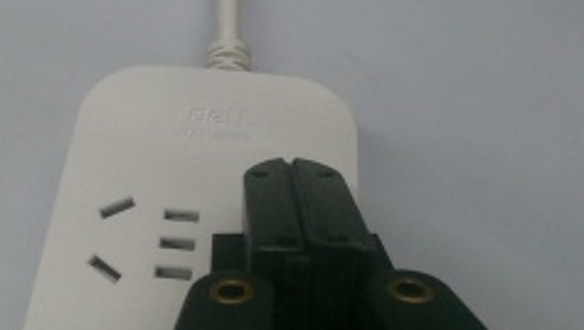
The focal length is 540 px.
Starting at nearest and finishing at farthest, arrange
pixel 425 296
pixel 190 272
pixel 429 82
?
pixel 425 296 < pixel 190 272 < pixel 429 82

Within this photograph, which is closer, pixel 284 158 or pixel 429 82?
pixel 284 158

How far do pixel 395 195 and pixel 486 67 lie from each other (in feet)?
0.189

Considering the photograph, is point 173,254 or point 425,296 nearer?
point 425,296

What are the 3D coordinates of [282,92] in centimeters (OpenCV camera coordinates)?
(-0.3, -1.7, 12.9)

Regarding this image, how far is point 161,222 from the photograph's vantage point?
11.0 centimetres

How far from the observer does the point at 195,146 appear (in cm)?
11.9

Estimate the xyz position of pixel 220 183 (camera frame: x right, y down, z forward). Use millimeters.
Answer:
(-16, 4, 116)

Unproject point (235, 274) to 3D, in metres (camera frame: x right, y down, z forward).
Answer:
(-0.008, 0.015, 0.075)

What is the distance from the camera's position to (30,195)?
14.2 cm

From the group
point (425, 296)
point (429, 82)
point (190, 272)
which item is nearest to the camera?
point (425, 296)

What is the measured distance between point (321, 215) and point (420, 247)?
0.079m

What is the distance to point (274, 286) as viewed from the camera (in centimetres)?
7.5

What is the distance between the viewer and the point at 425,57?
18.1 centimetres

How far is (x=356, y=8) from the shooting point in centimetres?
18.6

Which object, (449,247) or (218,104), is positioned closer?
(218,104)

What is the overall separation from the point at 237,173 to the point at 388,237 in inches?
2.17

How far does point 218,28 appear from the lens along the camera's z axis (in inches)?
6.02

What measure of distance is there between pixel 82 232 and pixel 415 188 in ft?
0.312

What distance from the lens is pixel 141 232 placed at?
0.109m

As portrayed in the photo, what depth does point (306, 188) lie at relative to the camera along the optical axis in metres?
0.089

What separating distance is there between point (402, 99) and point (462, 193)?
3.4 cm

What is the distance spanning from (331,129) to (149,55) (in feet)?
0.238
